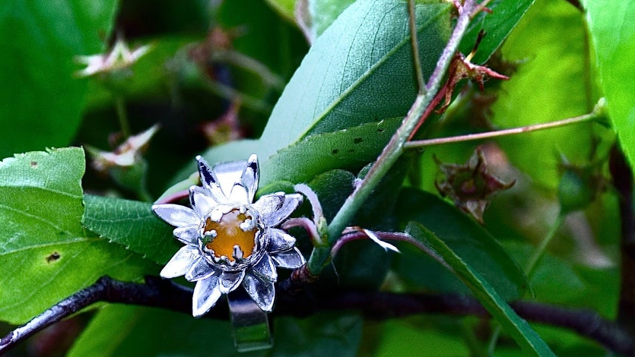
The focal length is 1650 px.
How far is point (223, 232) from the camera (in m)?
0.245
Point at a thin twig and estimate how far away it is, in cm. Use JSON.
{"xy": [502, 131], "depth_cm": 25.2}
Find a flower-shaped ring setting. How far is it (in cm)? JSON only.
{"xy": [231, 237], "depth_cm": 24.6}
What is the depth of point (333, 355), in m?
0.297
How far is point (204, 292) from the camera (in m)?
0.245
